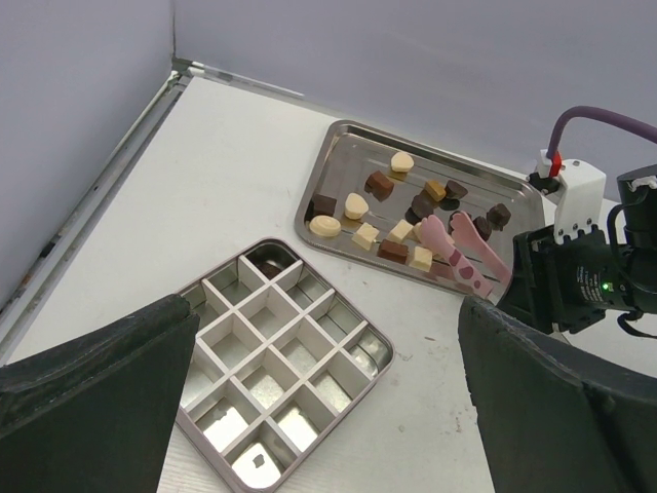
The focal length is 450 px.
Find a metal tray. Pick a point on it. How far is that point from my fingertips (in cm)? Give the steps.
Where the fingertips would meet: at (321, 302), depth ≈ 14.9 cm
Metal tray: at (277, 374), depth ≈ 40.9 cm
Forward = object depth − fingertip depth = 40.9 − 14.9 = 26.0 cm
Right of the fingertips ≈ -5.0 cm
Down from the fingertips ≈ 9.5 cm
Total distance = √(forward² + right² + down²) = √(26.0² + (-5.0)² + 9.5²) = 28.1 cm
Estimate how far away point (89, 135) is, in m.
0.540
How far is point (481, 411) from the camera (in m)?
0.124
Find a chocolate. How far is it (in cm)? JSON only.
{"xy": [392, 251], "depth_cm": 55.0}
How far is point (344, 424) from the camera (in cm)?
42.4
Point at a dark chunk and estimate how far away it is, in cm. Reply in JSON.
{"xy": [498, 216], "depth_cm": 64.2}
